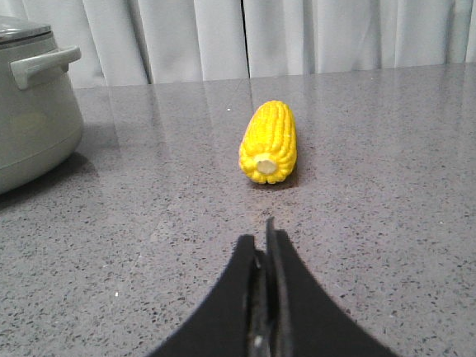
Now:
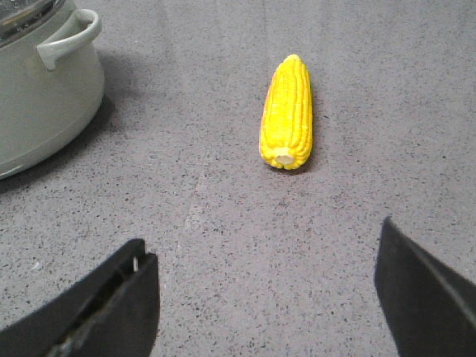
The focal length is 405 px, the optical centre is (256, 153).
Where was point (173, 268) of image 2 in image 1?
[130, 276]
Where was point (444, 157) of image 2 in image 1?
[443, 166]
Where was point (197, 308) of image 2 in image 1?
[155, 313]
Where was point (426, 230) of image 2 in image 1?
[436, 222]
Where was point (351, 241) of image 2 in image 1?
[349, 238]
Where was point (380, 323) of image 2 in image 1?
[395, 311]
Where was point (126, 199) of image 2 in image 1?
[86, 222]
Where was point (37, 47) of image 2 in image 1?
[10, 64]
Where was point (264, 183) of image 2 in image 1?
[245, 198]
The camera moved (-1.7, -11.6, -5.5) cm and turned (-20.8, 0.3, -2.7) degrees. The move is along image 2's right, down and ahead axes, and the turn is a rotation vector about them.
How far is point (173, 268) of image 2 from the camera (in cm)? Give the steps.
Match in image 1: (130, 276)
Lens distortion: small
With the camera's turn undone = (130, 276) rotated by (20.8, -0.3, 2.7) degrees = (131, 120)
Shift in y = 120 - 268 = -148 px
Pixels from centre = 120 - 153 = -33 px
Depth = (focal length * move down - pixels from centre * move ahead) / shift = (405 * (-11.6) - (-33) * (-5.5)) / (-148) = (-4698 - 181.5) / (-148) = -4879.5 / (-148) = 33.0 cm
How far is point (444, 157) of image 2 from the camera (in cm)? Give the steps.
Match in image 1: (443, 166)
Lens distortion: small
With the camera's turn undone = (443, 166) rotated by (20.8, -0.3, 2.7) degrees = (453, 24)
Shift in y = 24 - 157 = -133 px
Pixels from centre = 24 - 153 = -129 px
Depth = (focal length * move down - pixels from centre * move ahead) / shift = (405 * (-11.6) - (-129) * (-5.5)) / (-133) = (-4698 - 709.5) / (-133) = -5407.5 / (-133) = 40.7 cm
